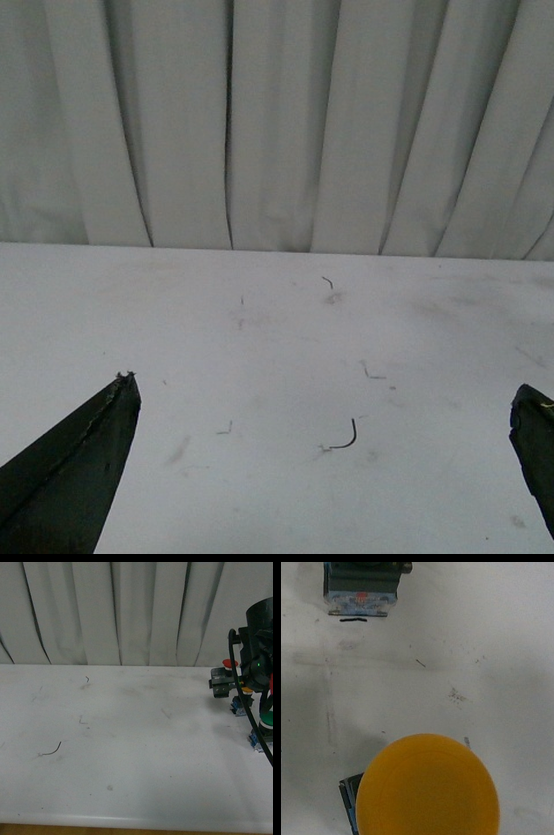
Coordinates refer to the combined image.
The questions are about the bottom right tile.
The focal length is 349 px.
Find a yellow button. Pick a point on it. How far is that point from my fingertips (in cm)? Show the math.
Where the fingertips would meet: pixel (407, 745), depth: about 10.0 cm
Yellow button: pixel (429, 804), depth: about 8.6 cm
Ahead = object depth - fingertip depth = 8.6 - 10.0 = -1.4 cm
Right of the fingertips: about 0.4 cm
Down from the fingertips: about 1.1 cm
Total distance = sqrt(ahead^2 + right^2 + down^2) = sqrt((-1.4)^2 + 0.4^2 + 1.1^2) = 1.8 cm
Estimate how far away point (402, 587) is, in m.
0.197
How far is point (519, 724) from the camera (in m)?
0.181
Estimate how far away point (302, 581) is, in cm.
18.7
